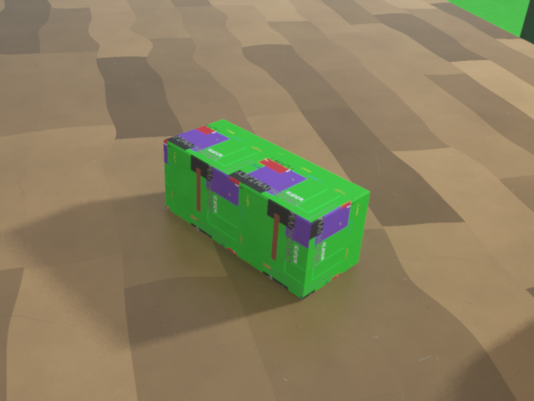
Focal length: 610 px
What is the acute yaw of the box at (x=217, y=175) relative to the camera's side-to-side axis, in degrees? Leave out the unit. 45
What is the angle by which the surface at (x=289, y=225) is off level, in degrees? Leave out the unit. 90
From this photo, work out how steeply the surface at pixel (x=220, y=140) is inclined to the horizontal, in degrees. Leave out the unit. 0
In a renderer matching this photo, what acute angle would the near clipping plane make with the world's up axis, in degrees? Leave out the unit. 32
